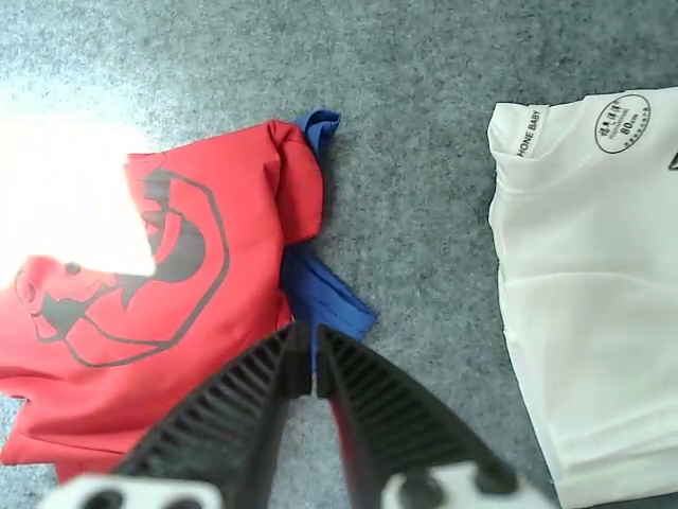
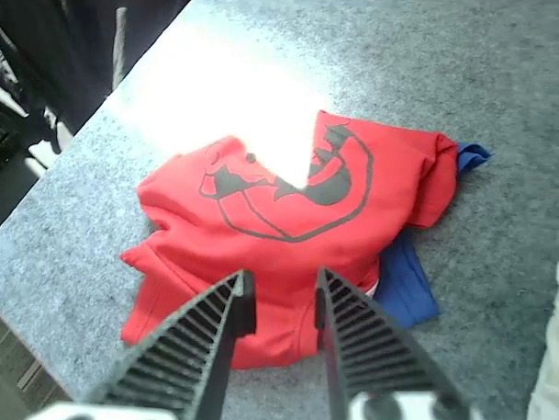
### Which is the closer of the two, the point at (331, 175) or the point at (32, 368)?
the point at (331, 175)

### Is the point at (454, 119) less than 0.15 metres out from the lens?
no

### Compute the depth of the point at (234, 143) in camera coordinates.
0.320 metres

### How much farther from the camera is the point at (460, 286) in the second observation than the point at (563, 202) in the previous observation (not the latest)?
0.047 metres

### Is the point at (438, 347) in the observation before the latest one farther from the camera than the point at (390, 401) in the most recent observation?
yes

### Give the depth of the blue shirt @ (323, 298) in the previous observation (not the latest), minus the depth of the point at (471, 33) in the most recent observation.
-0.081 metres

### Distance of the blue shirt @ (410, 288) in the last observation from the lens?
0.297 metres

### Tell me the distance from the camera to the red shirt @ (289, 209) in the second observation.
0.288 metres

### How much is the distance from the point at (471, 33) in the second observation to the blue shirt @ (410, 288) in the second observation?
0.237 metres

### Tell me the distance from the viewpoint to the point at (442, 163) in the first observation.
0.289 metres

